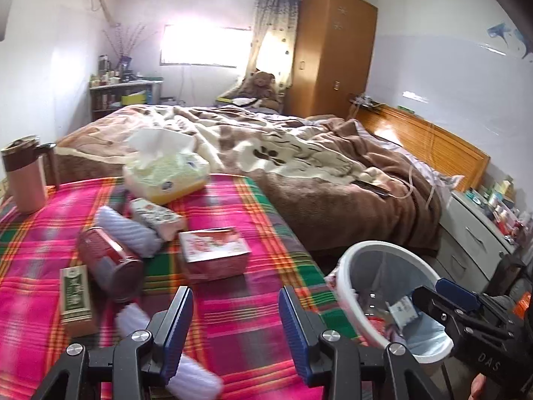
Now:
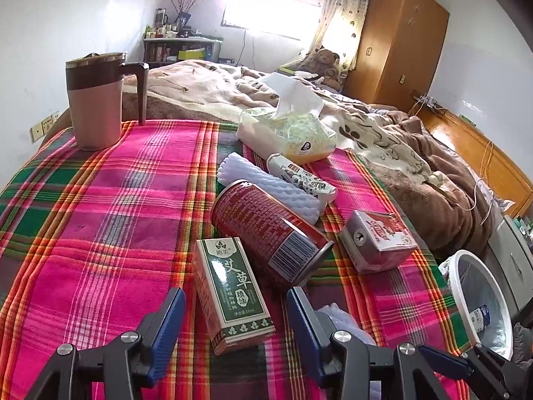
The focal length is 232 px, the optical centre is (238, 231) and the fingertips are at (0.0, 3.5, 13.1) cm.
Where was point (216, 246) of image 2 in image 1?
[70, 271]
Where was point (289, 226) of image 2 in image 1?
[103, 255]
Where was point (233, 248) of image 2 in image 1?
[79, 272]
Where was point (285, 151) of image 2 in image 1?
[149, 194]
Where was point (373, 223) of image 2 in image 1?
[196, 239]
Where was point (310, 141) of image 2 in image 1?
[171, 180]
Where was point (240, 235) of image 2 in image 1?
[87, 263]
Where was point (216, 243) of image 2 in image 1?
[71, 269]
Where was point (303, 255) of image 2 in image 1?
[107, 272]
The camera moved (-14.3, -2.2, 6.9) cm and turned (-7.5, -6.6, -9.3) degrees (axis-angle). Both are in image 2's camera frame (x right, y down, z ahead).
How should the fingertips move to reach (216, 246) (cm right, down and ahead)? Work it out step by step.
Match in image 1: (70, 271)
Lens distortion: too large to triangulate
Depth ≈ 14.9 cm
Right of the camera = (x - centre x) * depth / focal length = (216 - 238) * 14.9 / 232 = -1.4 cm
Down from the camera = (y - centre y) * depth / focal length = (246 - 231) * 14.9 / 232 = 1.0 cm
From the fingertips = (right, down, depth) - fingertips = (-1.4, 1.0, 14.9) - (0.0, 3.5, 13.1) = (-1.4, -2.5, 1.8) cm
Between the fingers? no
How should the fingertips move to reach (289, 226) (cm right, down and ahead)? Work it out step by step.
Match in image 1: (103, 255)
Lens distortion: too large to triangulate
Depth ≈ 14.8 cm
Right of the camera = (x - centre x) * depth / focal length = (289 - 238) * 14.8 / 232 = 3.3 cm
Down from the camera = (y - centre y) * depth / focal length = (226 - 231) * 14.8 / 232 = -0.3 cm
From the fingertips = (right, down, depth) - fingertips = (3.3, -0.3, 14.8) - (0.0, 3.5, 13.1) = (3.3, -3.8, 1.7) cm
Between the fingers? no
